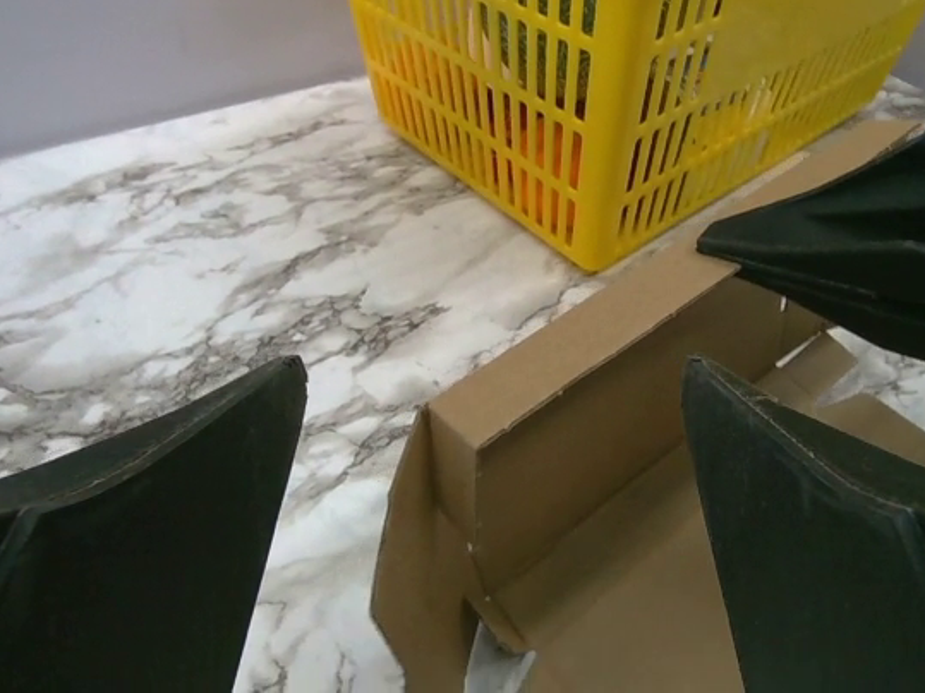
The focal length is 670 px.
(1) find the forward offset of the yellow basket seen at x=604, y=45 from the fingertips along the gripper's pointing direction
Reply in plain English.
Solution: About 21.1 cm.
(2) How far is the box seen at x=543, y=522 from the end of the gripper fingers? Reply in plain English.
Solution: Approximately 15.0 cm.
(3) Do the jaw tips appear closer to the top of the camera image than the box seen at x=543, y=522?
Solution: Yes.
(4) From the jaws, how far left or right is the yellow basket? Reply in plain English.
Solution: It's 4.7 cm to the right.
